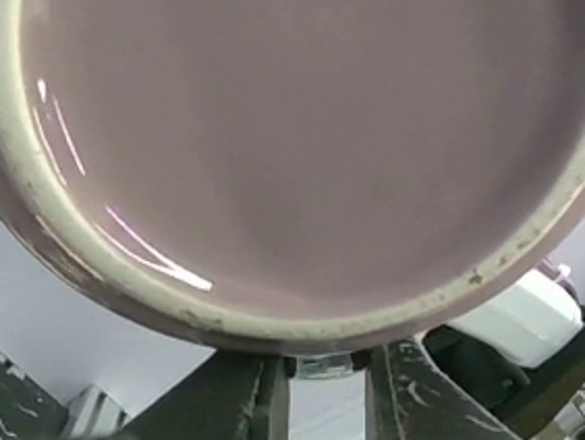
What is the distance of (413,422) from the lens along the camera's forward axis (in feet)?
0.291

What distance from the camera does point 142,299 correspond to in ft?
0.329

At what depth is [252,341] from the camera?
104 millimetres

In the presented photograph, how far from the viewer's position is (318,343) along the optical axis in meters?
0.104

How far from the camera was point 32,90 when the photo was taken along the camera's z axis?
0.094 metres

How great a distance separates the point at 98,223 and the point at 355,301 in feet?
0.108

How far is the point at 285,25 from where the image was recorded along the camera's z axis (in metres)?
0.089

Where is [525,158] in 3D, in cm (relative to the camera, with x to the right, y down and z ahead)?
(2.8, -0.7, 9.7)

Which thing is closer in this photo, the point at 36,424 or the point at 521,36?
the point at 521,36

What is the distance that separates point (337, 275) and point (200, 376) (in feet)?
0.071

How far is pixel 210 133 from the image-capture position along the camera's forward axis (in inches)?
3.71

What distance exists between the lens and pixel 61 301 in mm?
814

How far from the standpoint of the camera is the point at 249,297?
10.2cm

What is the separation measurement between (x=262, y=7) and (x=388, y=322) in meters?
0.042

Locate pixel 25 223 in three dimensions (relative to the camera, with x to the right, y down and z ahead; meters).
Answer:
(-0.032, 0.000, 0.100)

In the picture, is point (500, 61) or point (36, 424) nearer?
point (500, 61)

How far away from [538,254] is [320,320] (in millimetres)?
29

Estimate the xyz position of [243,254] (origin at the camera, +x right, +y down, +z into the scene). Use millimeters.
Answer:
(-6, 4, 100)

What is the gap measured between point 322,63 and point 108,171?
28 mm
